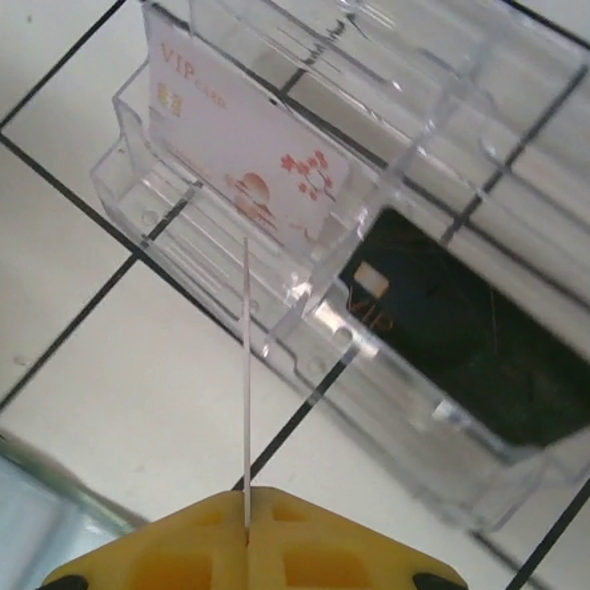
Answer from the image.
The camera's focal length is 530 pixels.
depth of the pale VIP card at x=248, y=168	19 centimetres
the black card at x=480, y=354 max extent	8 centimetres
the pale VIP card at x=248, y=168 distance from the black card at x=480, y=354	10 centimetres
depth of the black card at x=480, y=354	16 centimetres
